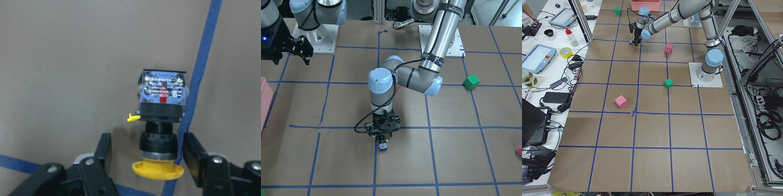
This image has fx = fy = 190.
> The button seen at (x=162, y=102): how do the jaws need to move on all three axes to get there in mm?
right: 10 / up: 38 / back: 12
